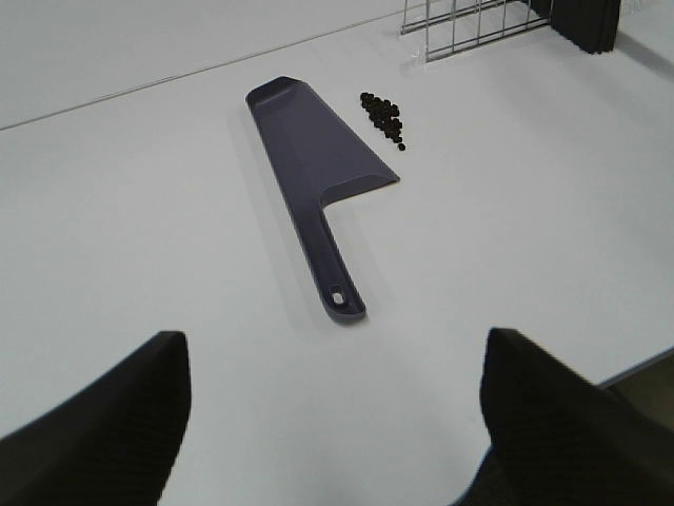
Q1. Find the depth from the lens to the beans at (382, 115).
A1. About 60.0 centimetres from the camera.

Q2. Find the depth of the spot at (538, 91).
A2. About 60.5 centimetres from the camera.

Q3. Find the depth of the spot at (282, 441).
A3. About 36.7 centimetres from the camera.

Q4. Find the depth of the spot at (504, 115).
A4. About 58.2 centimetres from the camera.

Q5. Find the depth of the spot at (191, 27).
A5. About 79.0 centimetres from the camera.

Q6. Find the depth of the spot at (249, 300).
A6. About 44.8 centimetres from the camera.

